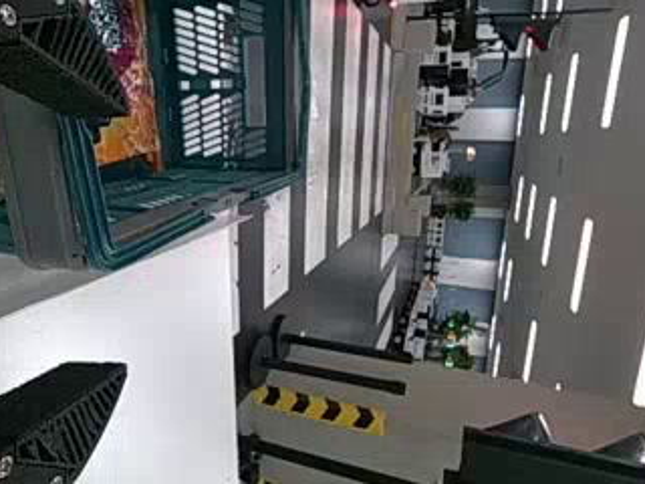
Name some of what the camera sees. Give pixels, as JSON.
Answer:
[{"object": "bag", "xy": [132, 126]}, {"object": "crate", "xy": [166, 202]}]

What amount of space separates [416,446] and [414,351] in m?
7.488

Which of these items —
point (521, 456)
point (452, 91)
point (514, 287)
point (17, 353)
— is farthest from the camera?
point (514, 287)

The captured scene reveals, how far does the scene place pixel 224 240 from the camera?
629mm

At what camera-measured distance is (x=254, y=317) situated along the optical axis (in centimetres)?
258.3

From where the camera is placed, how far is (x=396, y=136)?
22.548 ft

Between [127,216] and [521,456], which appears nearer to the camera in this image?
[127,216]

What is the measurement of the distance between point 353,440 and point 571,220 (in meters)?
5.670

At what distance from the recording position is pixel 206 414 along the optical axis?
633 millimetres

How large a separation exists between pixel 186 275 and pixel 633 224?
16.550 feet

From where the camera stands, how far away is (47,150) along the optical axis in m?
0.181

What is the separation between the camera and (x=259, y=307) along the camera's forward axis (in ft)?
8.632

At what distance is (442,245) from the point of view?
14719 millimetres

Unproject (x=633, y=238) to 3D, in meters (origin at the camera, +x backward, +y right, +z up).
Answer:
(-4.412, 2.989, 0.030)

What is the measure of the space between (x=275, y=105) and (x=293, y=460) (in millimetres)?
1651

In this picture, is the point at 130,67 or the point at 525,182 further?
the point at 525,182

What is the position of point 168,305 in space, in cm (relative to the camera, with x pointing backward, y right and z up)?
(-51.8, -18.8, -7.7)

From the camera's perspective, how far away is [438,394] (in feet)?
9.072
